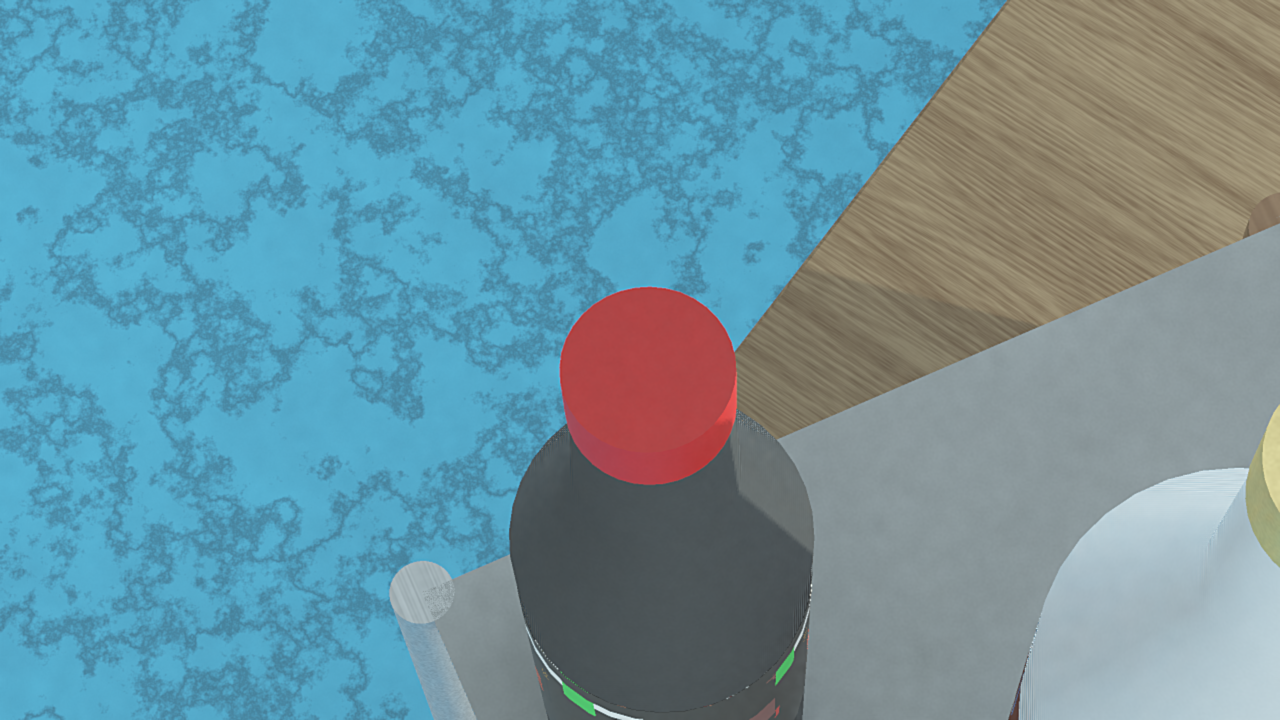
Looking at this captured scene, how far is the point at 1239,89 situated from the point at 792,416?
26.2 cm

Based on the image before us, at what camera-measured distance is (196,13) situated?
252.5cm

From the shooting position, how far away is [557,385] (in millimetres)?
2407

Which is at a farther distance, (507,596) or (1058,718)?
(507,596)

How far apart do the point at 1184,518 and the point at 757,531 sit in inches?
3.63

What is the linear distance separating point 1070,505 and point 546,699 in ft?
0.496

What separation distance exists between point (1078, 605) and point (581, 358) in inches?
3.84

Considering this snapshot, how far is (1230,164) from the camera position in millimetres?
1478

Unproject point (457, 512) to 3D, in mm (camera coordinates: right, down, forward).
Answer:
(-134, 112, 2374)

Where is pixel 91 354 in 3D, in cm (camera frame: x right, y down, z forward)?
(-41.3, -0.4, 242.7)

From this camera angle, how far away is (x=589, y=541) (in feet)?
1.954

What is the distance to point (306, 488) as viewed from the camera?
7.823ft

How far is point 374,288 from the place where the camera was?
2439mm

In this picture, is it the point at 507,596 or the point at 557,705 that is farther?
the point at 507,596

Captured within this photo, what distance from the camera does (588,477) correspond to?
0.569m

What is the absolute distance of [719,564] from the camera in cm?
59.8

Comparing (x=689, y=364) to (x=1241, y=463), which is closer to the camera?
(x=689, y=364)
